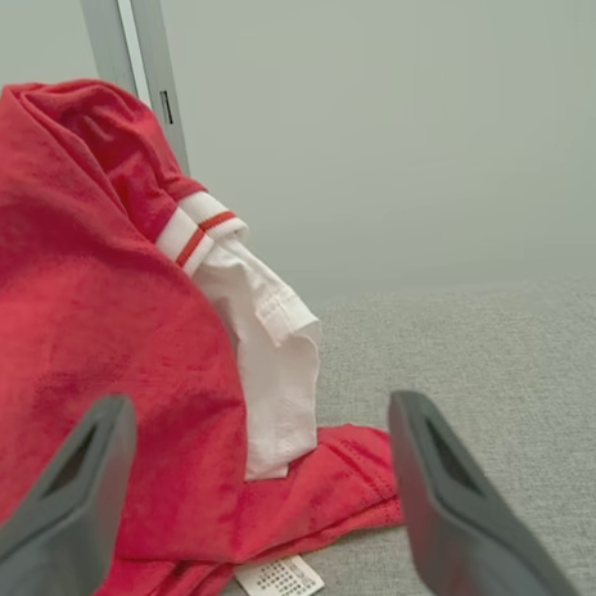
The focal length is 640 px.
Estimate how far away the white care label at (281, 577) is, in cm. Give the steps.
True span: about 2.6 cm
Endpoints: (248, 595), (307, 564)
Span in pixels = sqrt((307 - 248)^2 + (595 - 564)^2) = 67 px
Depth = focal length * true span / span in pixels = 640 * 2.6 / 67 = 24.8 cm
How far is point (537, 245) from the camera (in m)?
0.73
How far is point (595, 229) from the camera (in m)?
0.72
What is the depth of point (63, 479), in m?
0.09
